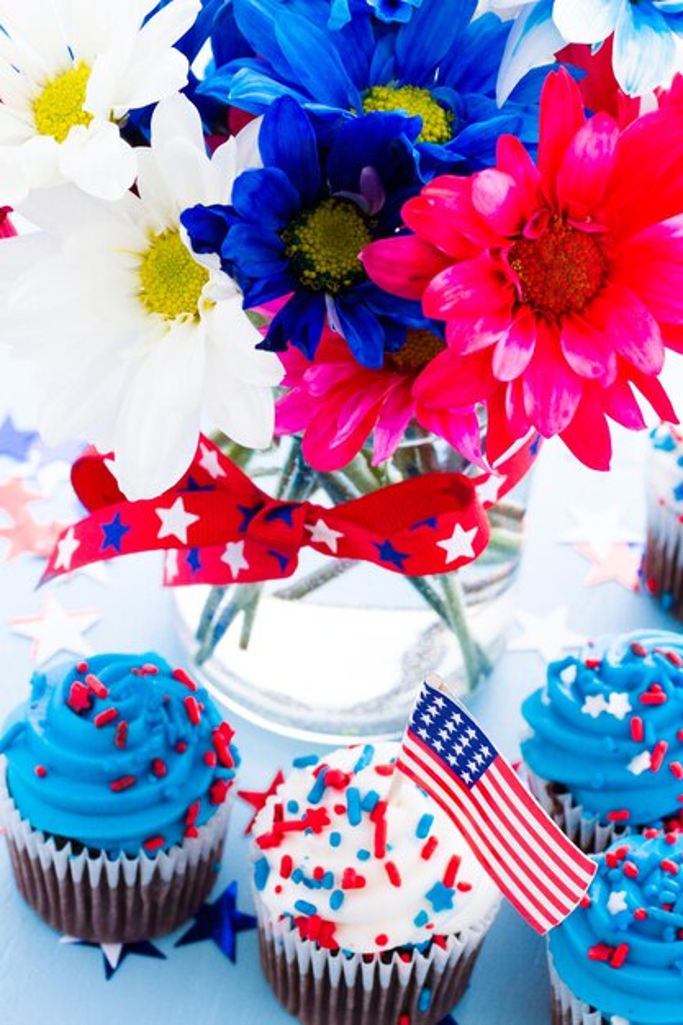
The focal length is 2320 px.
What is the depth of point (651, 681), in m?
0.47
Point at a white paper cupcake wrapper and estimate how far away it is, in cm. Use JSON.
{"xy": [366, 978], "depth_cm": 44.1}
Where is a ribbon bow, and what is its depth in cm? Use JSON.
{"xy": [279, 531], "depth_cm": 44.7}
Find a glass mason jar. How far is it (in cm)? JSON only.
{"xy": [352, 616], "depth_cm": 47.2}
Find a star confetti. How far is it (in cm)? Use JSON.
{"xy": [118, 952], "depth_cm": 46.0}
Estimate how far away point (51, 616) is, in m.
0.53
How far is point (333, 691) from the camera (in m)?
0.48
